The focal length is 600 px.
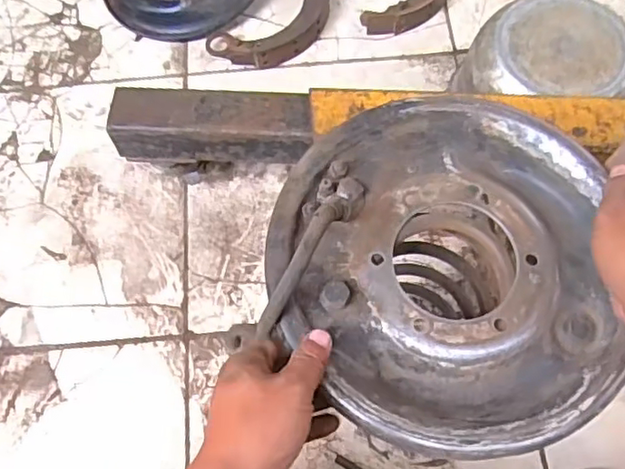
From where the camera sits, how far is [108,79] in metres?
0.899

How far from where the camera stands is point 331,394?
0.403m

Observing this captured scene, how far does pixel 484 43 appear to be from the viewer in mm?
764

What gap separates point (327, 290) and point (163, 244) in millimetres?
415

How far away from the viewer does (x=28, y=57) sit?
35.94 inches

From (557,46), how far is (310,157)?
446mm

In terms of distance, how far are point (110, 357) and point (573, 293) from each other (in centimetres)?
53.7

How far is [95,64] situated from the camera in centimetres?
90.6

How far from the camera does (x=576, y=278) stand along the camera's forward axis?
0.451 metres

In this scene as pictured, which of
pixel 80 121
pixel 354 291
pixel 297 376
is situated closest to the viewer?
pixel 297 376

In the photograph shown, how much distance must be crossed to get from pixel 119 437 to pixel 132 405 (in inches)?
1.55

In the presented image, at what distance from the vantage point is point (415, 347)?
428mm

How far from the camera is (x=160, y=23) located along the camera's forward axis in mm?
907

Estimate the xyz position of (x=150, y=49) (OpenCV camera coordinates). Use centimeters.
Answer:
(-24.7, -28.0, 91.2)

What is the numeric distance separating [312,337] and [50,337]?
47.8 centimetres

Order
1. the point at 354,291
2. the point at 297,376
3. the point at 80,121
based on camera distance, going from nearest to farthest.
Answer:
the point at 297,376 → the point at 354,291 → the point at 80,121

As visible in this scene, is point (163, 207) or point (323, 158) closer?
point (323, 158)

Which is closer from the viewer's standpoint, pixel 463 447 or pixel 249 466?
pixel 249 466

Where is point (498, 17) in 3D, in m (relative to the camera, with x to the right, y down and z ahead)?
(0.235, -0.274, 0.779)

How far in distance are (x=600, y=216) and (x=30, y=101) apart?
2.607ft

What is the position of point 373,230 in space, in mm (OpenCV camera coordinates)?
(45, -3, 454)

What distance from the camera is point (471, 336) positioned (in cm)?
42.7
